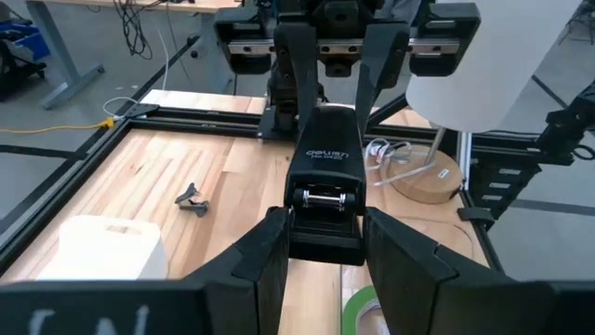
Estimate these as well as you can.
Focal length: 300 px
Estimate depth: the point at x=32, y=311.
3.5cm
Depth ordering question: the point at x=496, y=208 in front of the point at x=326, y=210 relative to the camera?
no
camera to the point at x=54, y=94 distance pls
246.2cm
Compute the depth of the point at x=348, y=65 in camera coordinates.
23.9cm
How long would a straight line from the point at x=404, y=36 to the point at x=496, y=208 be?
72.4cm
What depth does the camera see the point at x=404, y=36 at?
19.7cm
